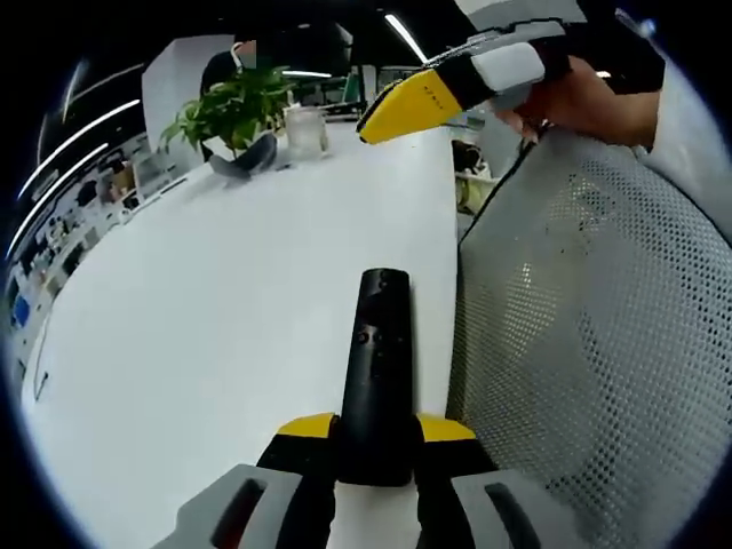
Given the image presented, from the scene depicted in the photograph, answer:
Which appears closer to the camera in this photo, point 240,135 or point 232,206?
point 232,206

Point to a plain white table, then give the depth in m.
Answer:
(207,309), 0.183 m

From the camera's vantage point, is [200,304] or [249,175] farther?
[249,175]

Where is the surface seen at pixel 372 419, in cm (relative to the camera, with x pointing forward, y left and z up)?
(10.2, 0.3, -5.9)

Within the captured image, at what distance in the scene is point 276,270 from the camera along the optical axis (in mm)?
217

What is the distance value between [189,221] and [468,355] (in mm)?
473

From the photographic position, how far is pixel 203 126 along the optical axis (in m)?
0.353

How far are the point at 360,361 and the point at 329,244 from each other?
0.510ft

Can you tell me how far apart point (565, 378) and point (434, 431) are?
6.9 centimetres

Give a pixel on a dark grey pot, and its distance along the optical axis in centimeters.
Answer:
(244,157), 45.8 centimeters

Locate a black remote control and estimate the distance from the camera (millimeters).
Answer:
[374, 373], 116 millimeters

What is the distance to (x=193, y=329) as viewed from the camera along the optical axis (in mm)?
166

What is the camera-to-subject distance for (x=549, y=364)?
3.87 inches

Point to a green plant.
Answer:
[235,105]

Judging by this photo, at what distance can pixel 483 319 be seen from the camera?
16.4cm

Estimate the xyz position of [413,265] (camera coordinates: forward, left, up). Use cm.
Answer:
(21.4, -3.1, 2.5)

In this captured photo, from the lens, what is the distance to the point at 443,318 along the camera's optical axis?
0.563ft

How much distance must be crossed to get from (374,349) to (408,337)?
2.4 centimetres

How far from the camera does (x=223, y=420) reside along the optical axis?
0.385 feet

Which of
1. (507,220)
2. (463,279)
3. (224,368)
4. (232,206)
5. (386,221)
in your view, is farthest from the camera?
(232,206)

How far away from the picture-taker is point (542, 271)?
0.124 meters
